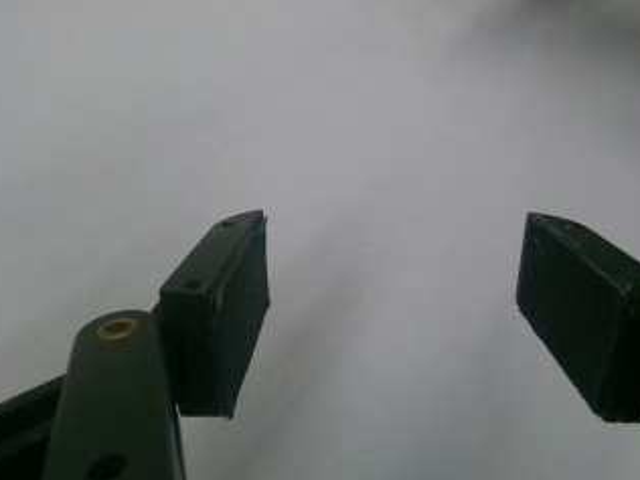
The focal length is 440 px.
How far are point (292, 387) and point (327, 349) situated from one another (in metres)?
0.017

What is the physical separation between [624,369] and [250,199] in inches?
5.38

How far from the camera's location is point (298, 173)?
0.184 meters

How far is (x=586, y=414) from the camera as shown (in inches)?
6.23

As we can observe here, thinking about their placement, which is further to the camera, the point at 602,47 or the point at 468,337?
the point at 602,47

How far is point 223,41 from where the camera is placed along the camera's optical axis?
20.9 cm

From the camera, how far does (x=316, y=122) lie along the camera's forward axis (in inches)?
7.76

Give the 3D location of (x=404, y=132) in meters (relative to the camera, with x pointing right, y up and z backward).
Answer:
(0.040, 0.050, -0.204)

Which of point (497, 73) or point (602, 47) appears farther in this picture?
point (602, 47)

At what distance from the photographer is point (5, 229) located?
0.154 metres

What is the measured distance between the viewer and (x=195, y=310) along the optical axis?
72 mm

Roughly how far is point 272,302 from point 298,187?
0.050 metres

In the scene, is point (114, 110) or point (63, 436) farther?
point (114, 110)

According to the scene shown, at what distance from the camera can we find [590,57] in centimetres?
25.5

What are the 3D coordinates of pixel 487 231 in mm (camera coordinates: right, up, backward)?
(73, 4, -187)

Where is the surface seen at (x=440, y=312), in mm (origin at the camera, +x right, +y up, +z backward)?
(47, -28, -167)

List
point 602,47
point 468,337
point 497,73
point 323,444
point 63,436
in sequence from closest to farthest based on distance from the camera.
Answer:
point 63,436
point 323,444
point 468,337
point 497,73
point 602,47

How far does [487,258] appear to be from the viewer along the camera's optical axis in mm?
181

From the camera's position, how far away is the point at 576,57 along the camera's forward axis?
0.253 m

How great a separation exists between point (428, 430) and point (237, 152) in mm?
128

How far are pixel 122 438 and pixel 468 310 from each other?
0.144m

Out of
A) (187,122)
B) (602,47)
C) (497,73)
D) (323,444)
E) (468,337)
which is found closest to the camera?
(323,444)

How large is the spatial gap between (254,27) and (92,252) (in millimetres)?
132
